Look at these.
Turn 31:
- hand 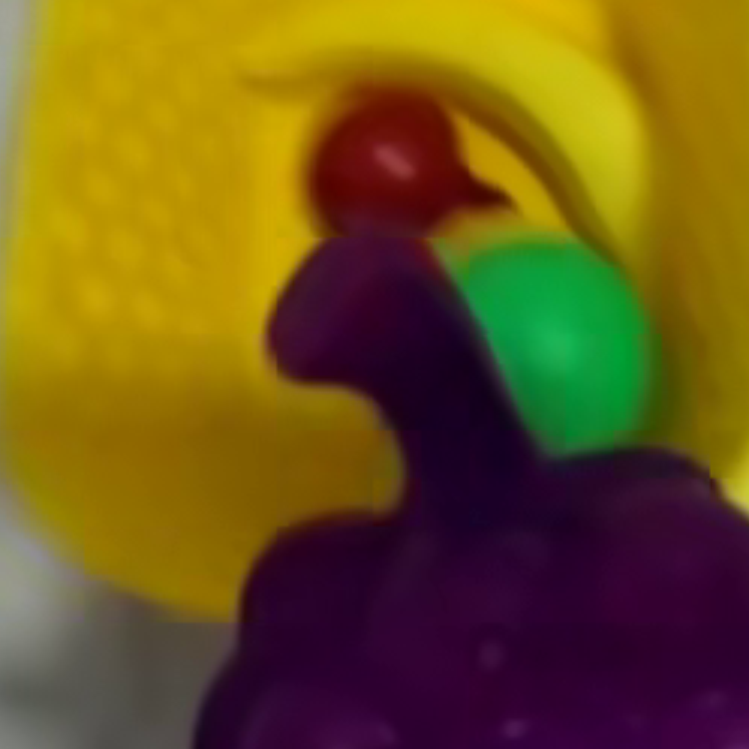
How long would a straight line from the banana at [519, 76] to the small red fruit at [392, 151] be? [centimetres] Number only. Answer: 5.2
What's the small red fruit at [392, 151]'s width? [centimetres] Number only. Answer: 5.3
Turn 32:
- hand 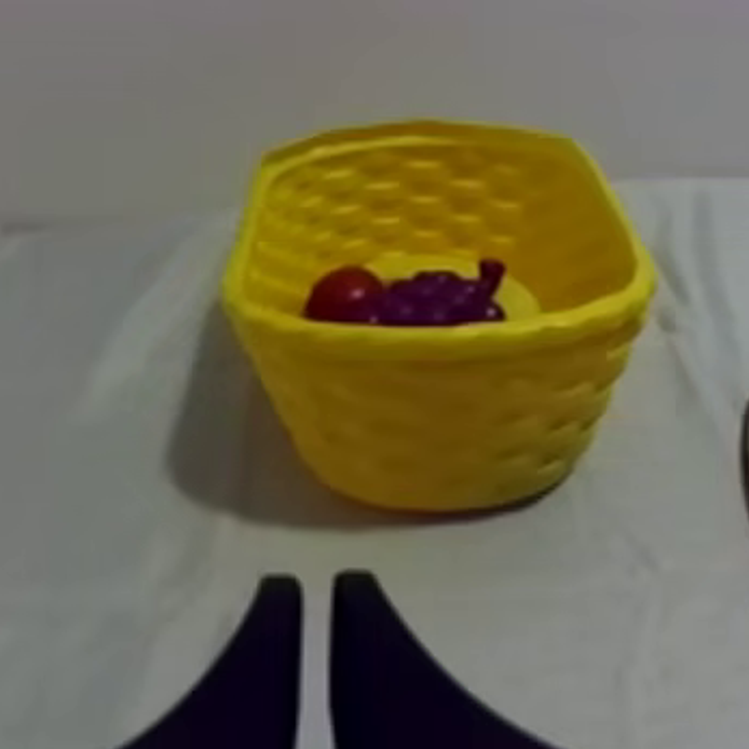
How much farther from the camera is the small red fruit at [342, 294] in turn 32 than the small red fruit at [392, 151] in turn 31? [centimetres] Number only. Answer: 11.6
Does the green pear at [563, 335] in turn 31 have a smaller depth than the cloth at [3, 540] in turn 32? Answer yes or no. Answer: Yes
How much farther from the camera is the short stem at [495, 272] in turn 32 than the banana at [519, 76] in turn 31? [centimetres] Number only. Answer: 9.4
